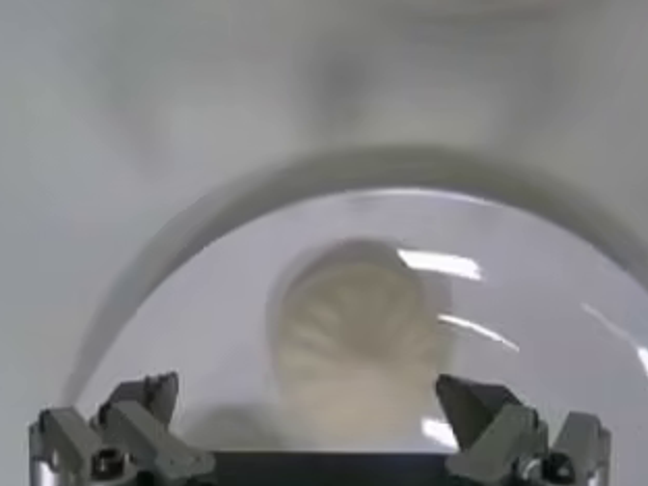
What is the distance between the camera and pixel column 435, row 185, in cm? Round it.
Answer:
34
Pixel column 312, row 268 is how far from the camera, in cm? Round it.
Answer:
32
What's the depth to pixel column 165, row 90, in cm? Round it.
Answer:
33
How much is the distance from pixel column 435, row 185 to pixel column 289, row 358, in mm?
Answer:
111
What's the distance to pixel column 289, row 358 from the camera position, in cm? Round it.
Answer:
30
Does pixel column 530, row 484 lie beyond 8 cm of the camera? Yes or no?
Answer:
Yes
